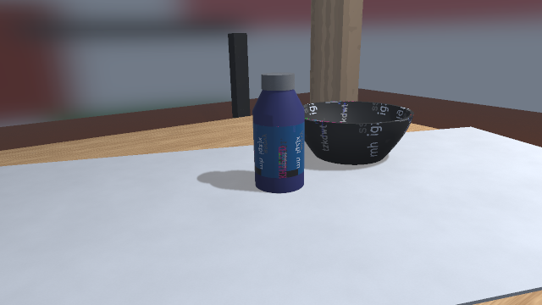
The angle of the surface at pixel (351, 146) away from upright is 29 deg.
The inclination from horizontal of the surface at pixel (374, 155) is 55 deg.
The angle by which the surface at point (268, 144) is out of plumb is 0 deg.
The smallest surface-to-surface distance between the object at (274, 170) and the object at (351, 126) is 3.1 cm.
